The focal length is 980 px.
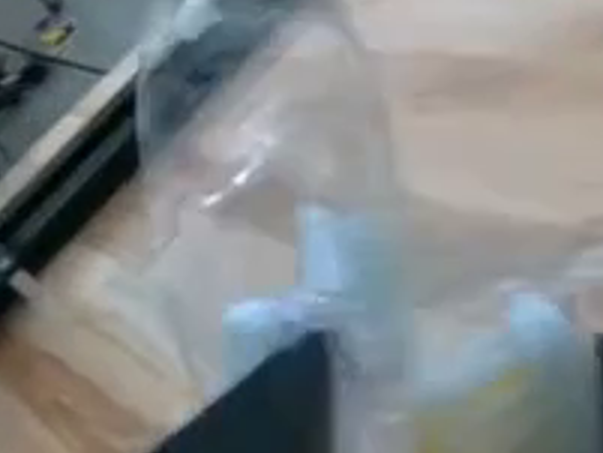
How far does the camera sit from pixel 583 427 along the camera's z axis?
0.097 meters

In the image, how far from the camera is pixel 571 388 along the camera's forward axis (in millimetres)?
97

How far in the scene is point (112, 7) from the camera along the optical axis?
4.204 m

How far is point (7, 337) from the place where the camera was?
562 mm

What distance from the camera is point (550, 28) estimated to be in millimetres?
453

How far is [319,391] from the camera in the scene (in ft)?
0.296

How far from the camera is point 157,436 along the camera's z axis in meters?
0.416
